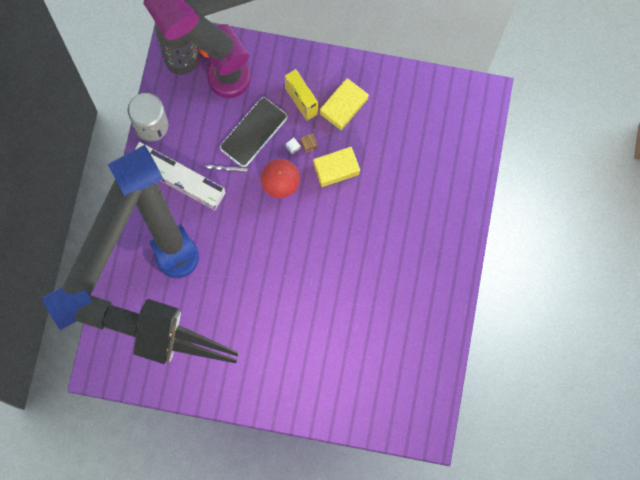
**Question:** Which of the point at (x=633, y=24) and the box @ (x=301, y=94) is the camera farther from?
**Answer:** The point at (x=633, y=24), by depth.

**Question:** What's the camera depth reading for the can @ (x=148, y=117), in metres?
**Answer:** About 2.54m from the camera.

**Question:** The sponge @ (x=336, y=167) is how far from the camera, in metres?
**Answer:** 2.60m from the camera.

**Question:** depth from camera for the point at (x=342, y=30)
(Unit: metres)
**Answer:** The point at (x=342, y=30) sits about 3.46m away.

